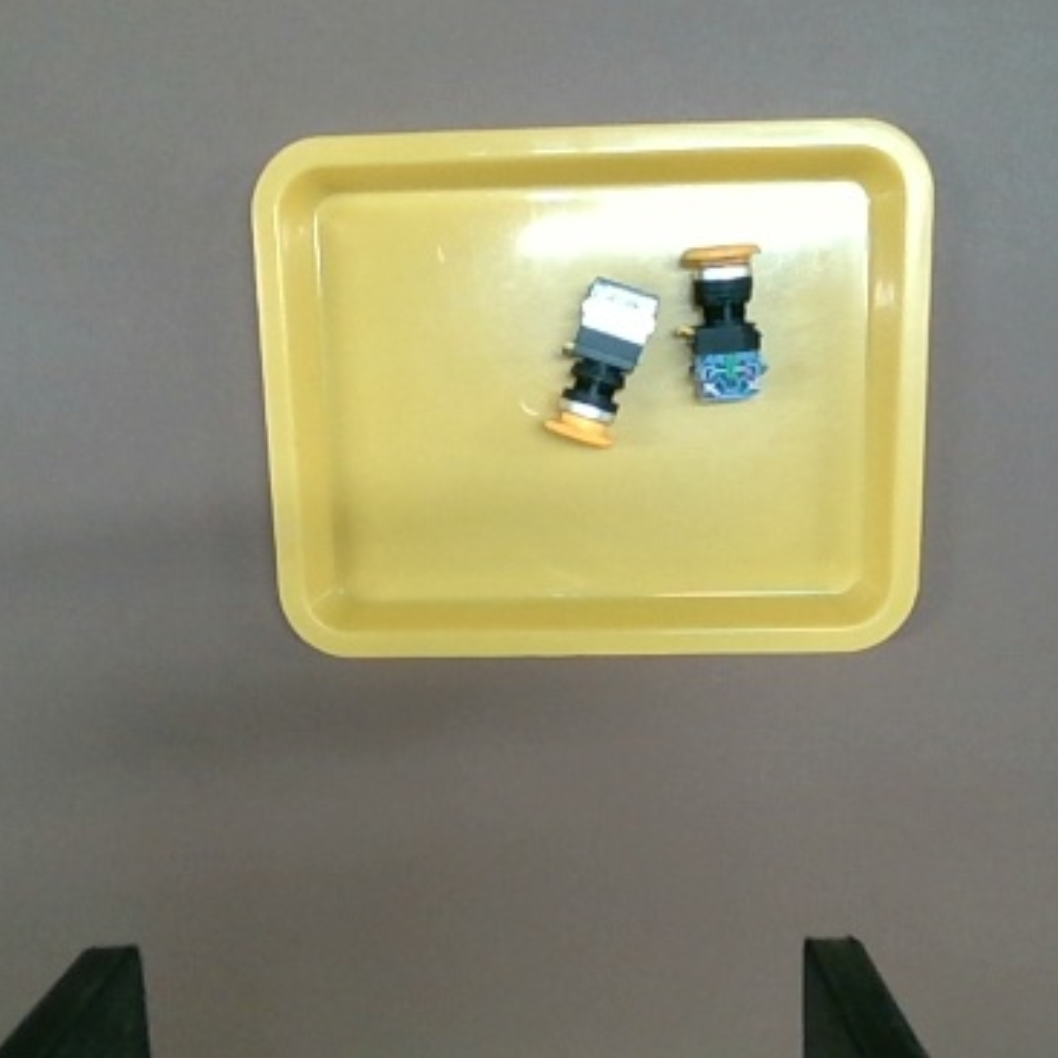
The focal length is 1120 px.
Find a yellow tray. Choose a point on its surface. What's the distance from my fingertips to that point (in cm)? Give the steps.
Where the fingertips would meet: at (475, 961), depth ~ 16.4 cm
Yellow tray: at (430, 263), depth ~ 57.5 cm
Forward = object depth - fingertip depth = 57.5 - 16.4 = 41.1 cm
Right of the fingertips ~ -5.0 cm
Down from the fingertips ~ -21.0 cm
Distance = sqrt(forward**2 + right**2 + down**2) = sqrt(41.1**2 + (-5.0)**2 + (-21.0)**2) = 46.4 cm
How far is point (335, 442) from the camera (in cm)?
59.7
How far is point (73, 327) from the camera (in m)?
0.592
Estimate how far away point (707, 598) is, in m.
0.602
